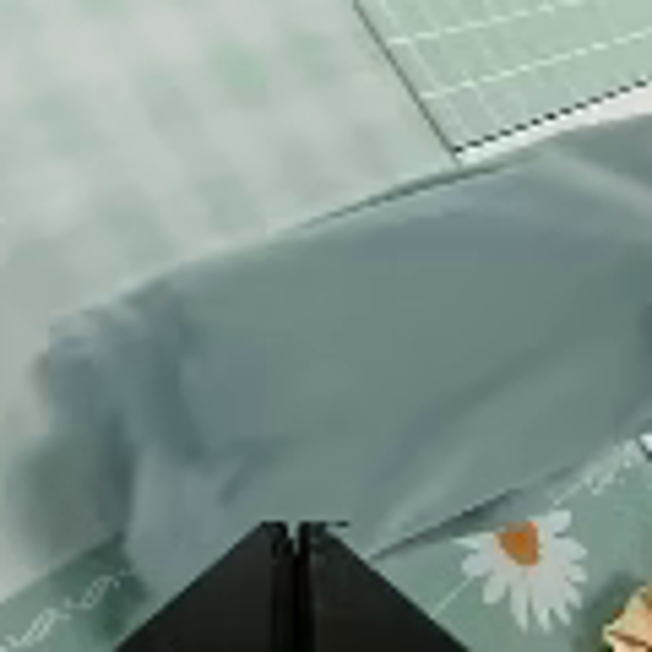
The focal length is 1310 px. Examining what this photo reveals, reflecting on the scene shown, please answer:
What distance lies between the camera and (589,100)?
1152 mm

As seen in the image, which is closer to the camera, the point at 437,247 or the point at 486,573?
the point at 437,247

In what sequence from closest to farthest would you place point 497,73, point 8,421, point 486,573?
1. point 8,421
2. point 486,573
3. point 497,73

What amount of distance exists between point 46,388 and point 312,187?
0.911 feet

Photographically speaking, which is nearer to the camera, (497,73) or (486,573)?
(486,573)

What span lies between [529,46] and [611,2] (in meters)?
0.19

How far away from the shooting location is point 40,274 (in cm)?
68.1

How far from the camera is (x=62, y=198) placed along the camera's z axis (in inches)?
28.20

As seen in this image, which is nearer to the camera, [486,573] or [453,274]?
[453,274]

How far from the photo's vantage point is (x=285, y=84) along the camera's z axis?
2.925 ft

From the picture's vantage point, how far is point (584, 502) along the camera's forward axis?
0.88 m

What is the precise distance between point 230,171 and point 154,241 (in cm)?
9.2

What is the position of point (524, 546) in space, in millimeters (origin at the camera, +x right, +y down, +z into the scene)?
(125, 139, 822)

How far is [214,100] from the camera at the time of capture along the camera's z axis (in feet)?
2.74

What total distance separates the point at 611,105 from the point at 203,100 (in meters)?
0.48

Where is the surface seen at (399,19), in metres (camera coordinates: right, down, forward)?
(0.057, -0.238, 1.019)

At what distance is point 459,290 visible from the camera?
0.51 meters

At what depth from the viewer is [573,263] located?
1.675 feet

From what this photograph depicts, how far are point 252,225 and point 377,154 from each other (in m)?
0.15

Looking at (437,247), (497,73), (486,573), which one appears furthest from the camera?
(497,73)

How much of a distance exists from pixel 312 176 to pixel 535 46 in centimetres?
36.0

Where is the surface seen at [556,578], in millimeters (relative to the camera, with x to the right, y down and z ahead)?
(147, 161, 827)

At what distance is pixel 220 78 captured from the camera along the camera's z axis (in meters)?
0.85
